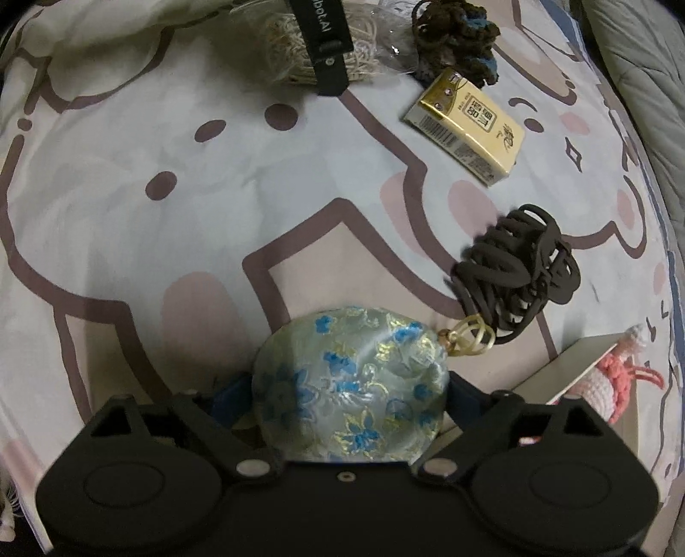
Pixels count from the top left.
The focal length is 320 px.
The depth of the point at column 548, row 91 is 9.2 in.
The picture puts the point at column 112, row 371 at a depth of 5.2 in.
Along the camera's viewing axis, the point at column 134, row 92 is 5.8 in out.
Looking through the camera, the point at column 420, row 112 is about 6.9 in away.
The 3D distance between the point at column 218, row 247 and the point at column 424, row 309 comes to 4.6 in.
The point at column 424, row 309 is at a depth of 7.0 in.
